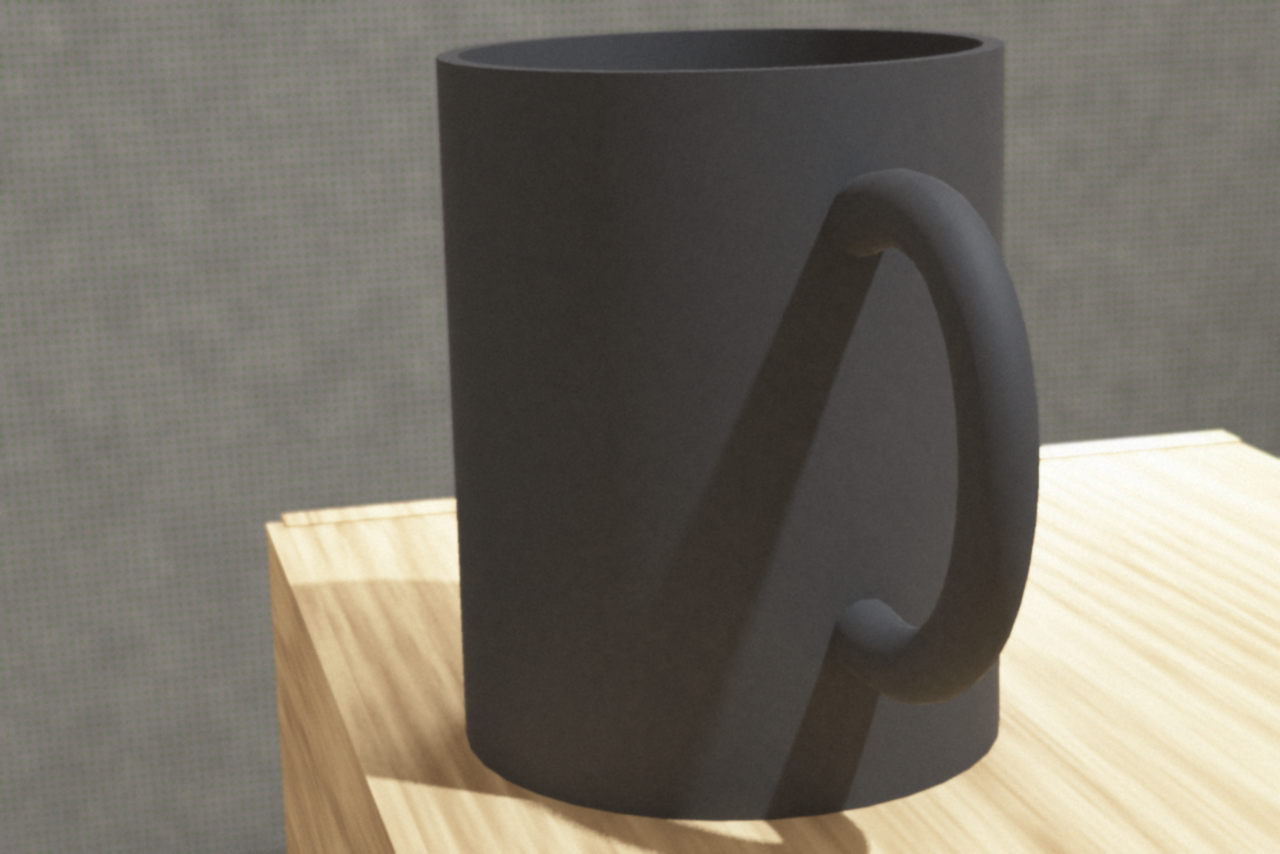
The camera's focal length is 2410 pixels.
> Roughly how far is the mug located at (734,414) from the surface at (819,347) in the actual scene?
Around 1.4 centimetres.
> Roughly how far is the surface at (741,567) from the surface at (700,66) in the actual scene?
Around 9.7 centimetres.
> Roughly how far is the surface at (968,241) from the surface at (35,847) in the actual scene?
Around 275.3 centimetres.
> Roughly how far is the surface at (1141,545) from the surface at (709,737) in the actual scene?
Around 15.4 centimetres.
> The mug located at (734,414) and the surface at (1141,545): which one is nearer to the camera?
The mug located at (734,414).
> Along the viewing direction, how far away is the surface at (35,847)?
Around 288.0 centimetres.
> How far away from the viewer does the surface at (968,241) sit?
Around 28.7 centimetres.
